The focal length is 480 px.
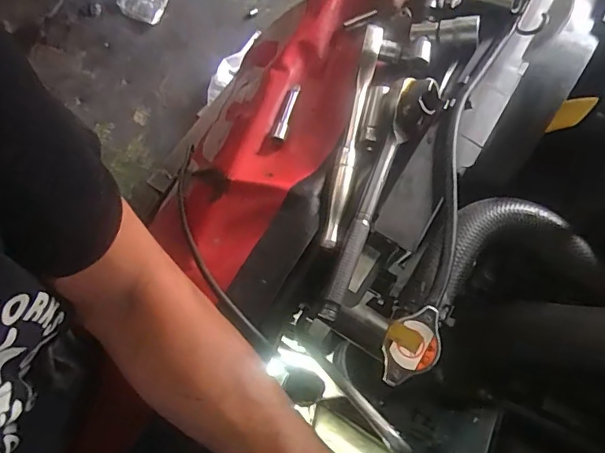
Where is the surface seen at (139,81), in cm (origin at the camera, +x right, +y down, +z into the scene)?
(-56.4, -50.2, 165.5)

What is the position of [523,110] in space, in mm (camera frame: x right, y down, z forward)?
(227, -119, 491)

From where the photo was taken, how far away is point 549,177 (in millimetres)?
671

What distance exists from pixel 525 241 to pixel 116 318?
396mm

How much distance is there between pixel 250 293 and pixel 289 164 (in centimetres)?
14.3

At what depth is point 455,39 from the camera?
478 mm

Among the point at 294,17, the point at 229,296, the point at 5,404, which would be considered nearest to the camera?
the point at 5,404

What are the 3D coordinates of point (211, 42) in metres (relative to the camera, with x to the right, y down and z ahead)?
(-0.317, -0.644, 1.671)

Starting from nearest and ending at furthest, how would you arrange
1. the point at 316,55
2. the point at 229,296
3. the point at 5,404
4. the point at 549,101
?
1. the point at 5,404
2. the point at 229,296
3. the point at 549,101
4. the point at 316,55

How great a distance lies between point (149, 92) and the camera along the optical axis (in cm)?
164.8

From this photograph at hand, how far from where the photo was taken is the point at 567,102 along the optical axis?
513 mm

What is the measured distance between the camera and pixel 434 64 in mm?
498

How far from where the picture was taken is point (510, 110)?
19.35 inches

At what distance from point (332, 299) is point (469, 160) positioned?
188 millimetres

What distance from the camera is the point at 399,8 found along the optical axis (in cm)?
50.1

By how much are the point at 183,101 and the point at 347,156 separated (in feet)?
4.290

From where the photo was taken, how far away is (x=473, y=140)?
1.489ft

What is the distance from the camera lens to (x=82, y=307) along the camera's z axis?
0.349 m

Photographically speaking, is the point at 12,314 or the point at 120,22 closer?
the point at 12,314

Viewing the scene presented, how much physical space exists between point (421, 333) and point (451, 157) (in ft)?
0.562

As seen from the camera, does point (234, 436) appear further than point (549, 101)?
No

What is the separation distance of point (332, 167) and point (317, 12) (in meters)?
0.203

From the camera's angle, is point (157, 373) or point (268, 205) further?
point (268, 205)
